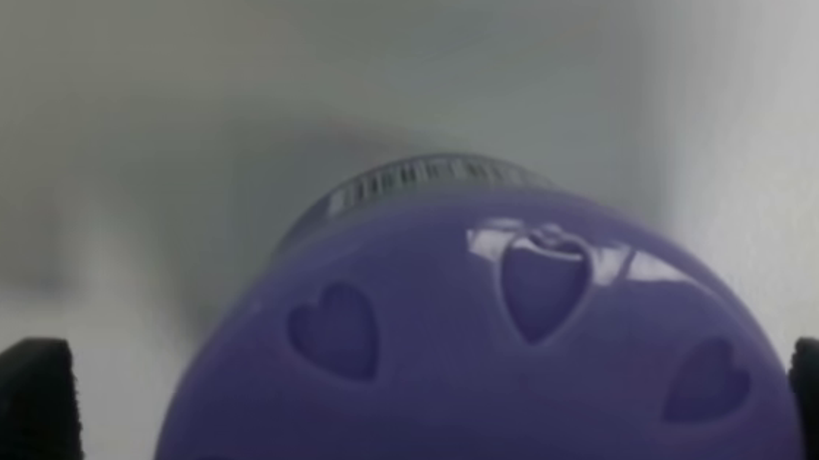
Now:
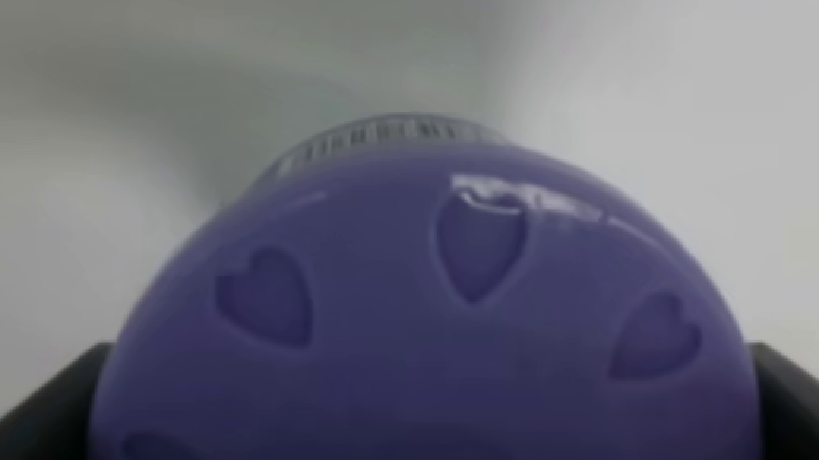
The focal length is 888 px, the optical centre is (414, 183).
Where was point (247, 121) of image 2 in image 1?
[192, 236]
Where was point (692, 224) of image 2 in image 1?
hidden
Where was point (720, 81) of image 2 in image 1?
[782, 179]
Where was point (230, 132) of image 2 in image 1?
[170, 249]
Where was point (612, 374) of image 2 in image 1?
moved
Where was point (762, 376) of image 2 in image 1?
on the gripper
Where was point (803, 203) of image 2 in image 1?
out of view
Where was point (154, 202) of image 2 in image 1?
[74, 336]
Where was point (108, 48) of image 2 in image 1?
[13, 148]
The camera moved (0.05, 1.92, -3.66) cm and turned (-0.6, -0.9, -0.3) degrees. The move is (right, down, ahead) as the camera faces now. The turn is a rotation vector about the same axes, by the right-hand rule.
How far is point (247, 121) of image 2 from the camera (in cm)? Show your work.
Match in image 1: (192, 236)
Lens distortion: small
With the camera's turn undone = (192, 236) rotated by (0.6, 0.9, 0.3) degrees = (207, 225)
Disparity in y = 225 - 121 = 104 px
Pixels from centre = 225 - 183 = 42 px
Depth = (focal length × move down - pixels from centre × move ahead) / disparity = (888 × 1.92 - 42 × (-3.66)) / 104 = (1704.96 - (-153.72)) / 104 = 1858.68 / 104 = 17.9 cm
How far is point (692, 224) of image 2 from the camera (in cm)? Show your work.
Match in image 1: hidden, so can't triangulate
Depth ≈ 19.2 cm
